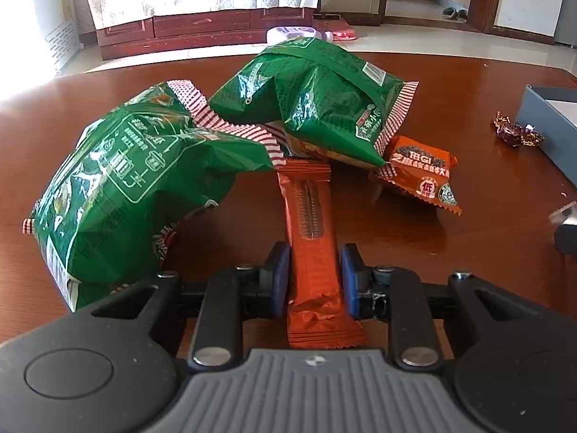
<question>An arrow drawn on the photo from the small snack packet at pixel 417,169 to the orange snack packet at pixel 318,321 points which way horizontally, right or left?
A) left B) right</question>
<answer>A</answer>
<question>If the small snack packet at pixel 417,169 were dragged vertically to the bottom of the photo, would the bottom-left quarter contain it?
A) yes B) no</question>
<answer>B</answer>
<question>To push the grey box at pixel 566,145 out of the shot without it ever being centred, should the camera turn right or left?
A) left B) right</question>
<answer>A</answer>
